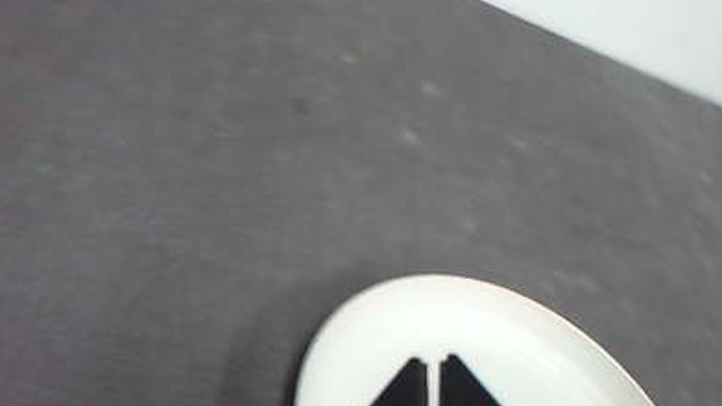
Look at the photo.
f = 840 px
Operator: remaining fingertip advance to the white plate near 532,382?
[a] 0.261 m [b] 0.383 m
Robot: [a] 0.261 m
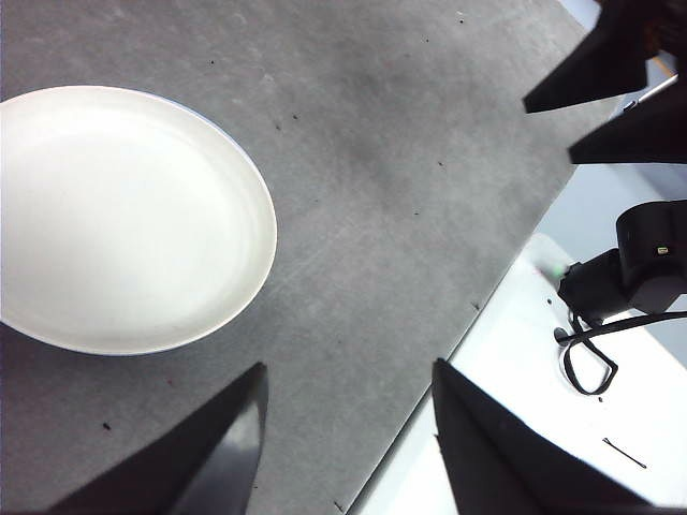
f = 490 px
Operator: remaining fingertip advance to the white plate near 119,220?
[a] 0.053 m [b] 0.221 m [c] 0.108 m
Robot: [b] 0.221 m
